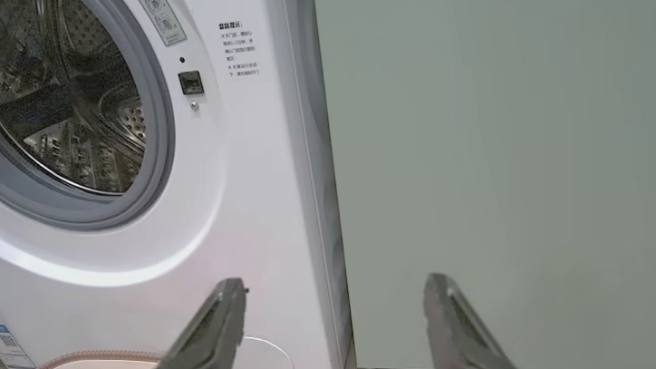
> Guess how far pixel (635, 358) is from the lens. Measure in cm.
53.2 cm from the camera.
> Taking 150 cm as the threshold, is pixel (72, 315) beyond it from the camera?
nope
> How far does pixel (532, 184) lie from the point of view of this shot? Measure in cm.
About 44.6 cm from the camera.
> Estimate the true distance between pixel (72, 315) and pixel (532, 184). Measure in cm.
That's roughly 65.3 cm.
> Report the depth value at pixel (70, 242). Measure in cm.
The camera is 60.3 cm from pixel (70, 242).
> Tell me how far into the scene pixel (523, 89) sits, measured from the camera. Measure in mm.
Depth: 406 mm.
